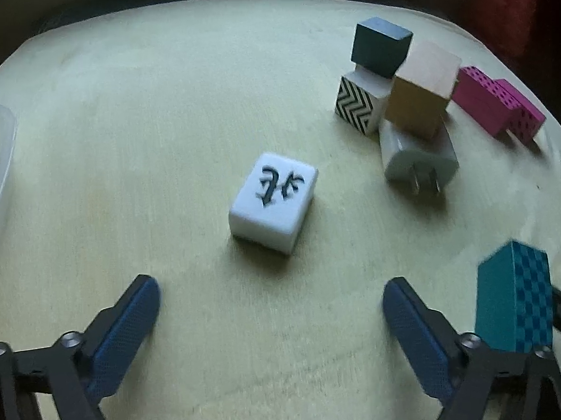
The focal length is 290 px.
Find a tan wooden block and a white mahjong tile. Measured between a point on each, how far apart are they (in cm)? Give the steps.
Tan wooden block: at (424, 90), depth ≈ 11.1 cm
White mahjong tile: at (274, 201), depth ≈ 11.4 cm
Offset in the image plane ≈ 8.4 cm
Depth offset = 11.4 − 11.1 = 0.3 cm
Distance = √(offset in the image plane² + depth offset²) = √(8.4² + 0.3²) = 8.4 cm
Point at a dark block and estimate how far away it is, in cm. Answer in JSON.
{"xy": [381, 47], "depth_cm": 14.8}
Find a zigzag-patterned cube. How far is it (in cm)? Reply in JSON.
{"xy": [357, 104], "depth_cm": 16.1}
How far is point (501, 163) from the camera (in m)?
0.162
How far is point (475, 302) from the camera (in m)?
0.106
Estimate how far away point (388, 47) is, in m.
0.146
